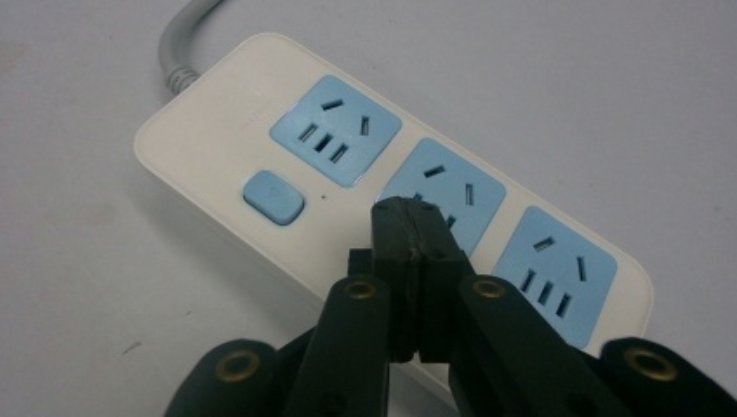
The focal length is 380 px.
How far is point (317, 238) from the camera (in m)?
0.113
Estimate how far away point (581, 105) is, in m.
0.184
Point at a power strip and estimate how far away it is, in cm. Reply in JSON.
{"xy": [280, 145], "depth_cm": 12.3}
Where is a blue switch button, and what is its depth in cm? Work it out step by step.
Position in the image: (272, 195)
Edges: (249, 179), (298, 215)
Size in the image = √((298 − 249)² + (215 − 179)²) = 61 px
Real size ≈ 1.9 cm
Depth = focal length × real size / size in the image = 380 × 1.9 / 61 = 11.8 cm
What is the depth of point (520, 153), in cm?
16.9
